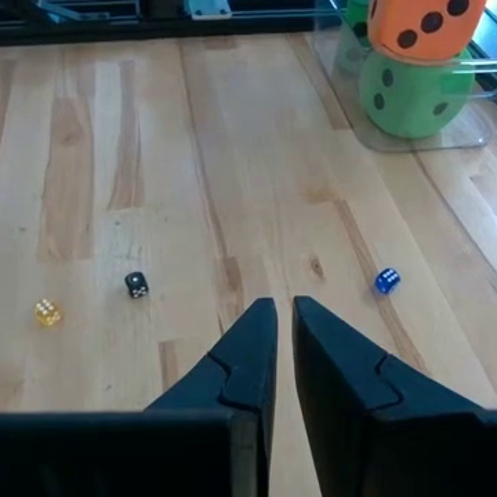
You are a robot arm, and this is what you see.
Q: To slide the orange die seen at [423, 29] to the horizontal centre of the photo, which way should it move, left or right?
1: right 2: left
A: 2
Q: After mirroring the image left-to-right, would the blue die seen at [388, 276] sit to the right or left of the small black die seen at [137, 285]?
1: right 2: left
A: 2
Q: Suppose I flip the picture like a mirror. Where does the blue die seen at [388, 276] land relative to the small black die seen at [137, 285]: left or right?
1: left 2: right
A: 1
Q: In the camera's view, would moving the gripper a little to the right bring it sideways nearer to the orange die seen at [423, 29]?
1: no 2: yes
A: 2
